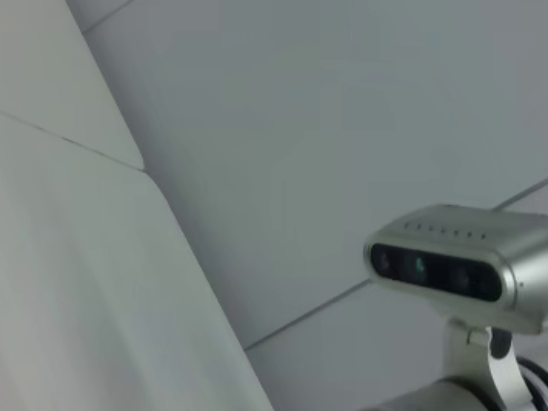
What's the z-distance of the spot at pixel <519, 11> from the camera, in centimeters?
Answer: 87.6 centimeters
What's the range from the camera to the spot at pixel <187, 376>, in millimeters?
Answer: 720 millimeters
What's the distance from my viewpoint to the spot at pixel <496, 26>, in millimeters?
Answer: 881 millimeters
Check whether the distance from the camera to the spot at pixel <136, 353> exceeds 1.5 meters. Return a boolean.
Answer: false
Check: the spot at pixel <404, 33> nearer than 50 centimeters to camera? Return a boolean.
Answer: false
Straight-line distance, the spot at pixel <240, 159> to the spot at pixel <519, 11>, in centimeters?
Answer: 29.4 centimeters
